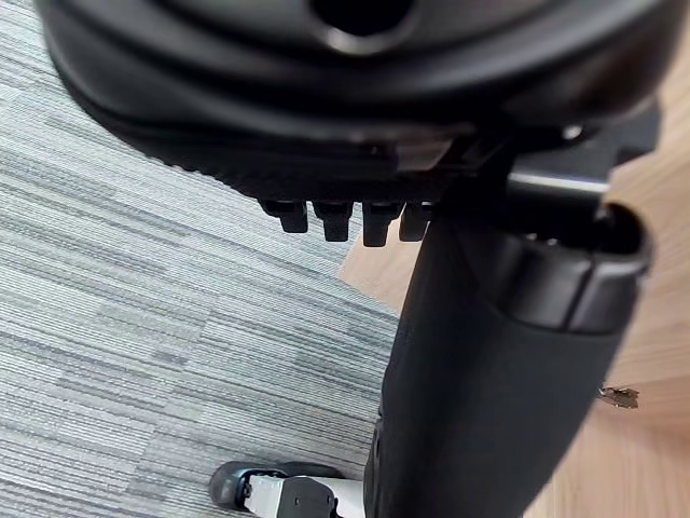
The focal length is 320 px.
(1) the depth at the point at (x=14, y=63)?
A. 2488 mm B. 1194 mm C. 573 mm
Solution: C.
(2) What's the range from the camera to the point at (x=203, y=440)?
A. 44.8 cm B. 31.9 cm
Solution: A.
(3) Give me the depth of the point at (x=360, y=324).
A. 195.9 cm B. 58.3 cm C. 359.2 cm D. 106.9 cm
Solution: B.
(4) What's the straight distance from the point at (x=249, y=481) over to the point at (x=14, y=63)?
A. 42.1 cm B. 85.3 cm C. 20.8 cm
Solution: B.
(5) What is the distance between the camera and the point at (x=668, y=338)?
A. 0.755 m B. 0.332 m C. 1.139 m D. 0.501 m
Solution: B.
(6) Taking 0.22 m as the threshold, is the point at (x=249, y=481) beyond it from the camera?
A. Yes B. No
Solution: A.
